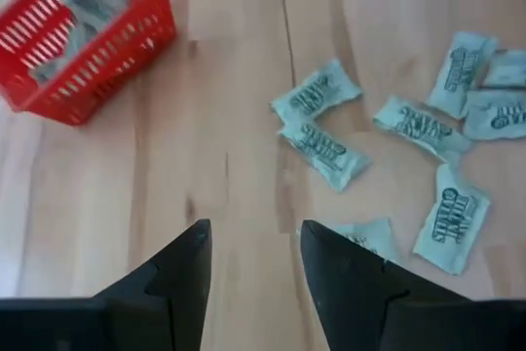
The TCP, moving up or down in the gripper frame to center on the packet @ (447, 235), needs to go 3.3cm down.
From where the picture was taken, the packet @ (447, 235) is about 17.2cm away.
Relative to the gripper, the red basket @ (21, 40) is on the left.
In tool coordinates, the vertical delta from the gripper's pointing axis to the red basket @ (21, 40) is 7.6cm up.
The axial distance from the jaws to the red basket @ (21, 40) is 21.2cm.
